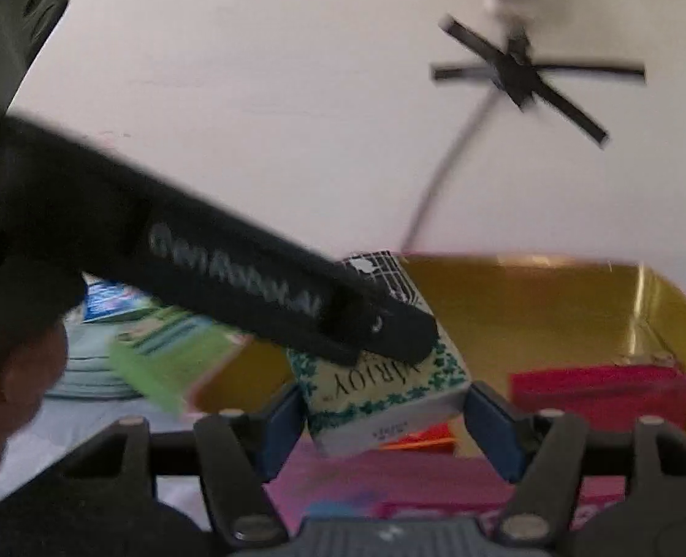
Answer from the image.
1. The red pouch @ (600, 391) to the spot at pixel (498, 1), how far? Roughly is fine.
Approx. 37 cm
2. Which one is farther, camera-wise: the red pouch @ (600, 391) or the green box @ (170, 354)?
The green box
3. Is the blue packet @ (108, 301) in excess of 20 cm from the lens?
Yes
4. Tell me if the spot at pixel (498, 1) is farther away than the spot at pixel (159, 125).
No
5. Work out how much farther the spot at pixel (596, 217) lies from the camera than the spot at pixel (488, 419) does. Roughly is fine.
Approx. 33 cm
